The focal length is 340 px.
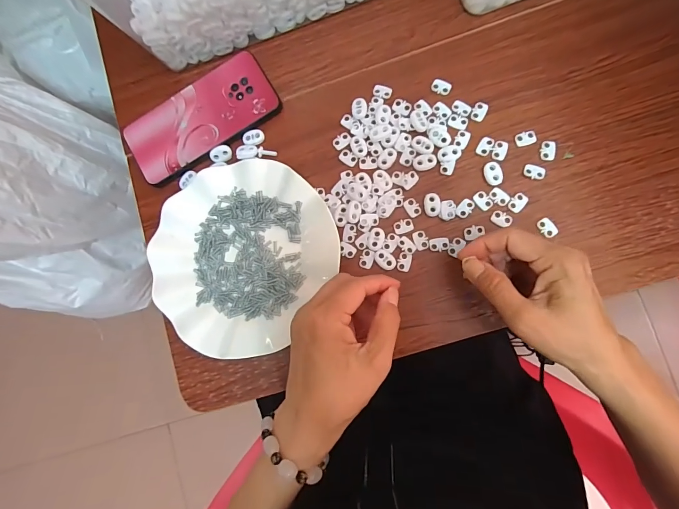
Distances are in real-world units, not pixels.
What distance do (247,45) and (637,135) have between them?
40.4 centimetres

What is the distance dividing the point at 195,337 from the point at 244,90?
10.12 inches

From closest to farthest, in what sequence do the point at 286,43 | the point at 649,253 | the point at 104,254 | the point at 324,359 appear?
the point at 324,359, the point at 649,253, the point at 286,43, the point at 104,254

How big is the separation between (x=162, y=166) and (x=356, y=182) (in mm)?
205

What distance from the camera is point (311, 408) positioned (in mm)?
232

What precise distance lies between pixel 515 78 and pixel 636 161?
138mm

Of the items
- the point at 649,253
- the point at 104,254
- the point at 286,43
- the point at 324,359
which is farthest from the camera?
the point at 104,254

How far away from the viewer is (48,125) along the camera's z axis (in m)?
0.530

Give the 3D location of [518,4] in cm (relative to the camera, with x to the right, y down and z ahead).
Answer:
(18.3, -25.5, 34.6)

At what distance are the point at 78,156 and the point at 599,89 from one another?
0.702m

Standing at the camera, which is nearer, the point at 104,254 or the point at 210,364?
the point at 210,364

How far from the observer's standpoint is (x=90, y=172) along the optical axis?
0.556 meters

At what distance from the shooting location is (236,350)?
0.322 metres

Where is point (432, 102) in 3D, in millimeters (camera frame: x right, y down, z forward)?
(94, -154, 342)

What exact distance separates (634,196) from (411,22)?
10.93 inches

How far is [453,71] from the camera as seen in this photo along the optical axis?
1.128 feet

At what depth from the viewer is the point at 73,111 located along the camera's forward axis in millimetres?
557

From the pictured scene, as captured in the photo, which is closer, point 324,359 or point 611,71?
point 324,359

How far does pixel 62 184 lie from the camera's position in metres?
0.526

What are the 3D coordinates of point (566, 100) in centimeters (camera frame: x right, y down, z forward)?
(22.4, -15.2, 33.4)

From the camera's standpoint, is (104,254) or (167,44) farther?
(104,254)

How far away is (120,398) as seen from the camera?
1696 millimetres

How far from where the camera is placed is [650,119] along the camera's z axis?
32.2 centimetres
